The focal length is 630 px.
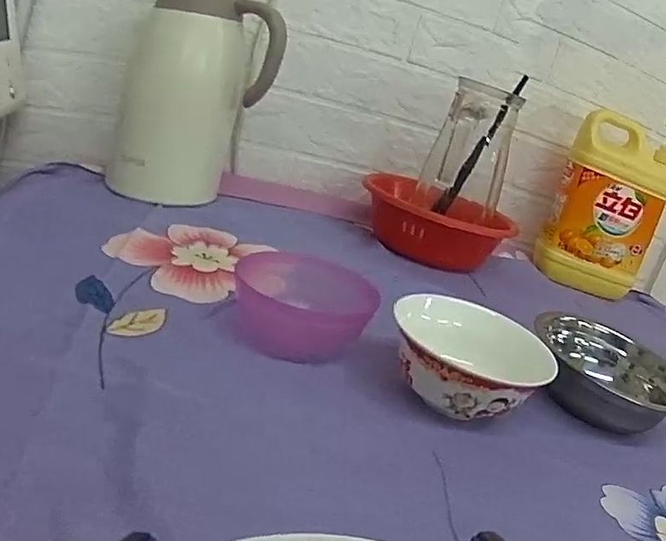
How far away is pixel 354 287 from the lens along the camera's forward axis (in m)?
0.452

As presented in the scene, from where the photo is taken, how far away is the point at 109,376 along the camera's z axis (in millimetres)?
336

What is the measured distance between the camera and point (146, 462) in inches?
11.02

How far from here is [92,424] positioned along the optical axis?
0.963 feet

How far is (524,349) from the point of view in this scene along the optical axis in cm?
41.9

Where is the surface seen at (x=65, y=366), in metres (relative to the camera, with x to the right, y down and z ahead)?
(-0.151, 0.050, 0.333)

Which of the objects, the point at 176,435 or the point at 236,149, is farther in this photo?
the point at 236,149

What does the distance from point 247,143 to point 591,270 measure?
460 millimetres

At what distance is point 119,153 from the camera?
643 millimetres

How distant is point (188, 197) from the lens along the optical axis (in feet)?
2.173

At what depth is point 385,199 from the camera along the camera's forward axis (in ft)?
2.166

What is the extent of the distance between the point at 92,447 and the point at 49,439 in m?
0.022

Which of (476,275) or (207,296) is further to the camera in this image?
(476,275)

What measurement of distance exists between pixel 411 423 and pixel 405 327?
64 millimetres

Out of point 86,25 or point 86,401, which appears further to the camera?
point 86,25

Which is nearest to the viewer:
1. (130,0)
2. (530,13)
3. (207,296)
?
(207,296)

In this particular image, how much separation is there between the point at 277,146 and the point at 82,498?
1.952 ft

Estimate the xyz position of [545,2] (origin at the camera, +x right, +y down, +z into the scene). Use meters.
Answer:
(0.269, -0.361, 0.744)

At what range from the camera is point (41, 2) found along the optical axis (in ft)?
2.193

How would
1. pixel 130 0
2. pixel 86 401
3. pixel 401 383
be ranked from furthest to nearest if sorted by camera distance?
pixel 130 0
pixel 401 383
pixel 86 401

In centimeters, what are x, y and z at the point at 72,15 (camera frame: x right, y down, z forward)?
(-31.0, -32.2, 68.2)

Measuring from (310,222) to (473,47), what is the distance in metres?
0.312

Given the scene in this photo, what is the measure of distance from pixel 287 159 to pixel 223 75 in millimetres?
184
